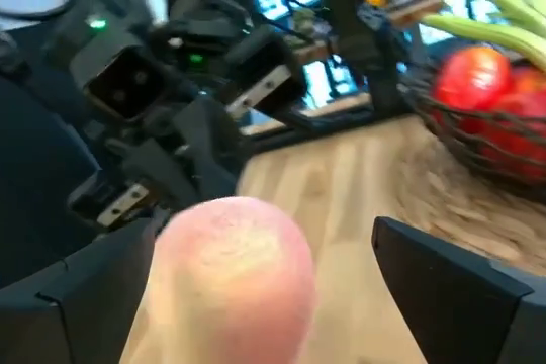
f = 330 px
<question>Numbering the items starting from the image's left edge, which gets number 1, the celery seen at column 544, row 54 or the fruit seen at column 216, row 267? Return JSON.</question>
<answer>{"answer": "the fruit"}</answer>
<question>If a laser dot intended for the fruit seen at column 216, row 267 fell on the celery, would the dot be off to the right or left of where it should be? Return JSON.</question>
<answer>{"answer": "right"}</answer>
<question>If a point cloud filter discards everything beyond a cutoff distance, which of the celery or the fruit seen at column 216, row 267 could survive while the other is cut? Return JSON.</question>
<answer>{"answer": "the fruit"}</answer>
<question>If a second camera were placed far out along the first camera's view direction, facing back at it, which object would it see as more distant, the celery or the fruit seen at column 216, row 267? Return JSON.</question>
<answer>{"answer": "the fruit"}</answer>
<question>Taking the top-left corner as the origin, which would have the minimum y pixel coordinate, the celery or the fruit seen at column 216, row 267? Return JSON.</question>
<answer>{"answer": "the celery"}</answer>
